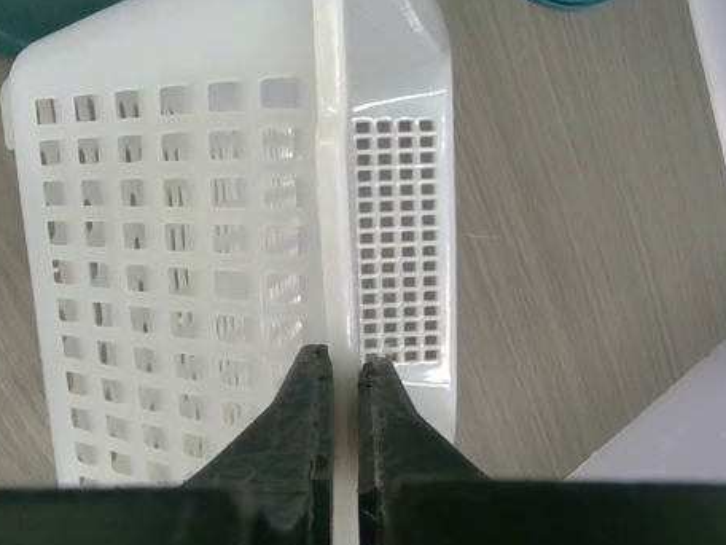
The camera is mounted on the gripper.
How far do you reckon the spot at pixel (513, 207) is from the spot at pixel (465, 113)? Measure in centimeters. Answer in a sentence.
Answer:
My estimate is 8.6 cm.
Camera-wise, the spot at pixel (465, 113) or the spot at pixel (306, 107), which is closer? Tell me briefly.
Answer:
The spot at pixel (306, 107), I think.
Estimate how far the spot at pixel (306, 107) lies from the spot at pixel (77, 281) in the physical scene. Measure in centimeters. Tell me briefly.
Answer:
Roughly 7.9 cm.
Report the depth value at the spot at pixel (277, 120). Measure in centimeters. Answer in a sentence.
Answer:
It's roughly 15.1 cm from the lens.
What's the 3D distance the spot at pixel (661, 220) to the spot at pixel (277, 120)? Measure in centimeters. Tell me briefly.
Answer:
Best guess: 58.3 cm.
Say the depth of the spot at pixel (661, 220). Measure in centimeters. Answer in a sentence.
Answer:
It's roughly 65.0 cm from the lens.
